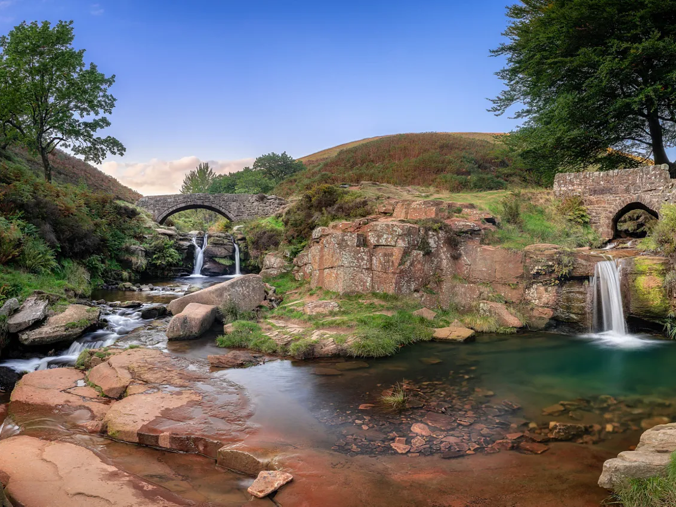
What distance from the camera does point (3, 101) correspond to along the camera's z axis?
1967 centimetres

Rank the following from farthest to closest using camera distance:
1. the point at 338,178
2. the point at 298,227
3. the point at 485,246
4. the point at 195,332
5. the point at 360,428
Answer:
the point at 338,178 → the point at 298,227 → the point at 485,246 → the point at 195,332 → the point at 360,428

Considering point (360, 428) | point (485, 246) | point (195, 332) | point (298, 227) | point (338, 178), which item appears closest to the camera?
point (360, 428)

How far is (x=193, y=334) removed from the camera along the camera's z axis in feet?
34.7

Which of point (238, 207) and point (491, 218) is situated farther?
point (238, 207)

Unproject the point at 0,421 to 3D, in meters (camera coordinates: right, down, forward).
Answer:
(-5.04, 2.51, 5.90)

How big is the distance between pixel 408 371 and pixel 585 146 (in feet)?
50.9

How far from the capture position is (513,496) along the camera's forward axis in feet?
13.8

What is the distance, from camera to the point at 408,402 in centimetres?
663

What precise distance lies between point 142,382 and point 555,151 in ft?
62.1

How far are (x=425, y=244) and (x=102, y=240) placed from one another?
15.0 metres

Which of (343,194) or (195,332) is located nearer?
(195,332)

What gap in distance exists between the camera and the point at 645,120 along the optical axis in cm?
1774

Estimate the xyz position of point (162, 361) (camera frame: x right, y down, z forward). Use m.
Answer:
(-3.62, 2.22, 8.23)

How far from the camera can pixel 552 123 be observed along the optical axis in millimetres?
16908

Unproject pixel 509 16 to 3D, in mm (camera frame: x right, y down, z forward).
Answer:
(8166, -11336, 19593)

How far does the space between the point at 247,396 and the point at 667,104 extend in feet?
58.3

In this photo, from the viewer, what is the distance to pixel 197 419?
581cm

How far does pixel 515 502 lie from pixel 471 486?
440 millimetres

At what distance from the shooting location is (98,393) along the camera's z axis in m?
6.83

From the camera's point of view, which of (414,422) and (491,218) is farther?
(491,218)

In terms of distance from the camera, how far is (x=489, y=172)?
92.5 feet

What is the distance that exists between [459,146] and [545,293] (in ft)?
89.0
